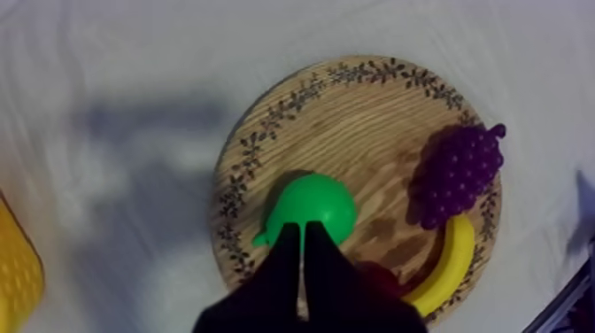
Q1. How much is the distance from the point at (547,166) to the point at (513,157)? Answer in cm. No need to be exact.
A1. Approximately 7 cm.

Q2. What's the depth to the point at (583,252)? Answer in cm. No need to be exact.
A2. Approximately 40 cm.

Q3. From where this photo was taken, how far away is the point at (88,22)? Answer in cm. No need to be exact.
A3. Approximately 30 cm.

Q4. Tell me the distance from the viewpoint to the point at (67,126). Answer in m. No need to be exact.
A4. Approximately 0.30 m.

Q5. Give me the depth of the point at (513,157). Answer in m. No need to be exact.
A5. Approximately 0.37 m.

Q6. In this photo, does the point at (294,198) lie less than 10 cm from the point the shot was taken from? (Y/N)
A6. N.

